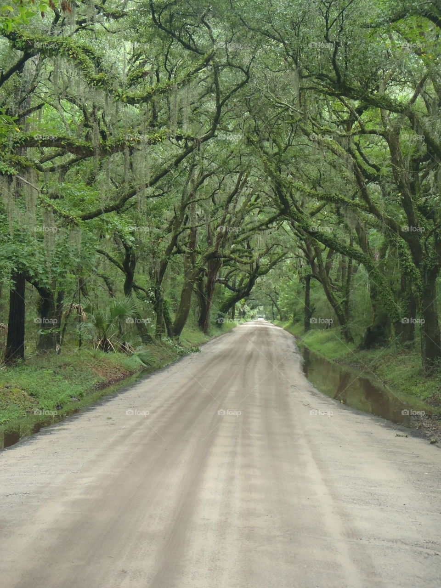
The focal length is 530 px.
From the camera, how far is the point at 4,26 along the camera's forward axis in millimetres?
7734

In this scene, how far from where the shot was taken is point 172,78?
15984 millimetres

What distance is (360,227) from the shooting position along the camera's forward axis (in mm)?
20828

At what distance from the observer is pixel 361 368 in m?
21.5

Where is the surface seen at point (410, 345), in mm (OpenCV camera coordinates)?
(7233, 1946, 20234)

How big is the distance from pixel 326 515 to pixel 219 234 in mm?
22434

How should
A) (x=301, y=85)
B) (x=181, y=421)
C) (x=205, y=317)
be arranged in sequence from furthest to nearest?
(x=205, y=317)
(x=301, y=85)
(x=181, y=421)

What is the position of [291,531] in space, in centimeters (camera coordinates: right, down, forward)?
(68, 229, 514)

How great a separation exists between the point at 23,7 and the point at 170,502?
6.20m

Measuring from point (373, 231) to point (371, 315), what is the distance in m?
5.17

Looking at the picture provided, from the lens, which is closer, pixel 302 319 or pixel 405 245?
pixel 405 245

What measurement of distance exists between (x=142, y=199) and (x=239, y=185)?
10.9 m

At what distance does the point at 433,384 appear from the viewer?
1447 cm

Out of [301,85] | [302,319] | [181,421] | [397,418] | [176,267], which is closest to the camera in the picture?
[181,421]

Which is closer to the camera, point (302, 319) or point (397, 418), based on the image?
point (397, 418)

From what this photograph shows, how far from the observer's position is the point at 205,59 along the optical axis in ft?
43.6

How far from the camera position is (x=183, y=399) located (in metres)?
12.8

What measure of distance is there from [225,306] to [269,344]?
38.6 feet

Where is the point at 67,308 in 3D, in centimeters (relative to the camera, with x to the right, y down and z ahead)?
(-525, 50, 1831)

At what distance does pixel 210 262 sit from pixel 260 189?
843 cm

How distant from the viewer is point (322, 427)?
10.4 meters

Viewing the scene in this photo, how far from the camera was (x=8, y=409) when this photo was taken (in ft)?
34.3
